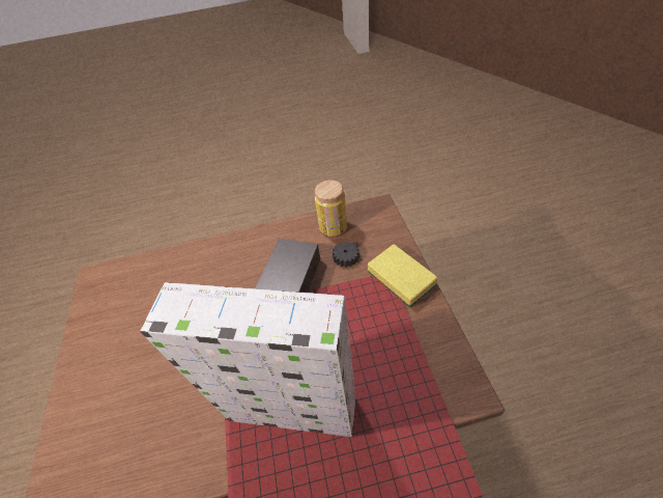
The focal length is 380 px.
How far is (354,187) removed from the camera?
2.038m

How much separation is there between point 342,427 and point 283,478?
112mm

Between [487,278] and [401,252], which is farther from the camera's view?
[487,278]

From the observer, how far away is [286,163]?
2.224m

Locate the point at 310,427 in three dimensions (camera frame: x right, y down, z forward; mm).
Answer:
(-31, 262, 554)

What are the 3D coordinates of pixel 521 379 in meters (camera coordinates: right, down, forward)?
(0.663, 0.454, 1.322)

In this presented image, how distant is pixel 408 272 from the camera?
712 mm

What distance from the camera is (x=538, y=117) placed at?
2.299 meters

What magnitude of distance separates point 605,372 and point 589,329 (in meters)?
0.167

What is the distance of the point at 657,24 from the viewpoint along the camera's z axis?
1.865 meters

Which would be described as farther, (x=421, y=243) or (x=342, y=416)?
(x=421, y=243)

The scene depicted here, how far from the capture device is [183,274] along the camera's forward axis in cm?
79.2

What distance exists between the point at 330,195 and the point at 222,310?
0.418 meters

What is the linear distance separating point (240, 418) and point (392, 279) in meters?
0.346

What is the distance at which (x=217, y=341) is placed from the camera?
0.358 metres

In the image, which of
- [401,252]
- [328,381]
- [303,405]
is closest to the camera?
[328,381]

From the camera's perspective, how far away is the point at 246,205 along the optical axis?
2017 mm
